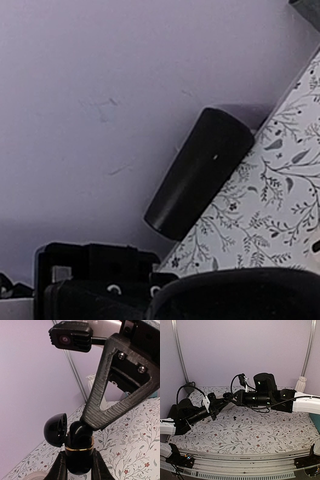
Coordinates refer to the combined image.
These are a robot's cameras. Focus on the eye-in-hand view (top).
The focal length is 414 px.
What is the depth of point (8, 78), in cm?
52.3
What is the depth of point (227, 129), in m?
0.62
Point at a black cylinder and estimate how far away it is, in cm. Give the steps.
Pixel: (197, 170)
Endpoints: (164, 237), (234, 117)
Apparent span = √((234 − 164)² + (237 − 117)²) = 139 px
Real span ≈ 21.4 cm
Depth = focal length × real span / apparent span = 414 × 21.4 / 139 = 63.7 cm
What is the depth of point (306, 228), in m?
0.50
